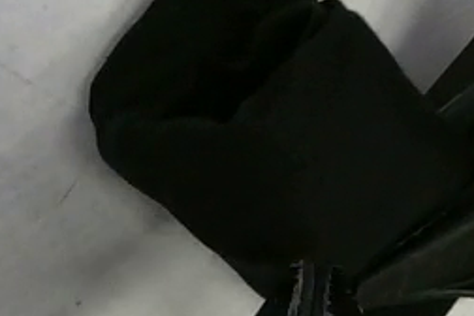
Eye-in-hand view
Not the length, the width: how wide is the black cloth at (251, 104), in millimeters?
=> Probably around 77 mm.
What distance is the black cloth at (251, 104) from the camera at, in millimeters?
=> Its depth is about 153 mm.
